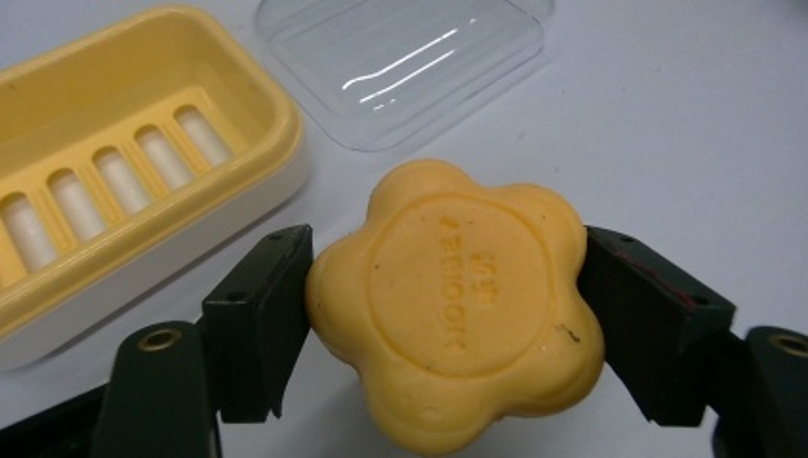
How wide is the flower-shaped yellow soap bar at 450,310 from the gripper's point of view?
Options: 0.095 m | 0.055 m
0.055 m

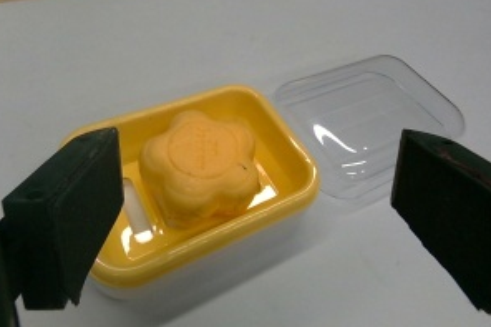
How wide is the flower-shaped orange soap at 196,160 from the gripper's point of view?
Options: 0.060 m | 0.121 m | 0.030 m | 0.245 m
0.060 m

